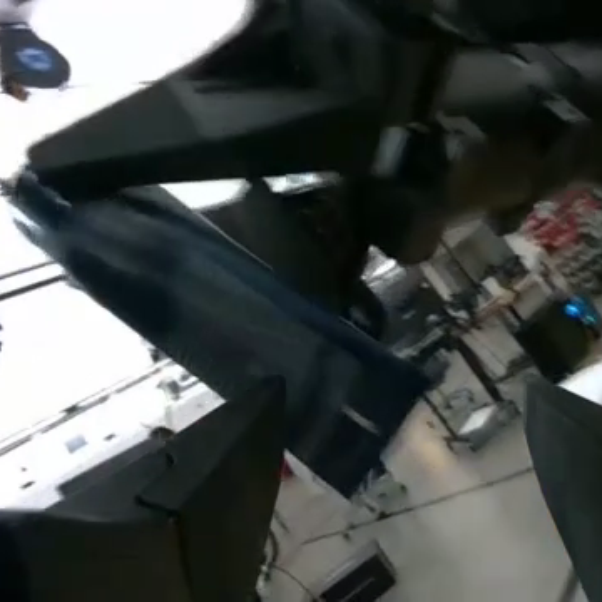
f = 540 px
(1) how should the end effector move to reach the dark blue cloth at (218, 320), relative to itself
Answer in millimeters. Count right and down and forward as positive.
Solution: (-40, -12, +12)
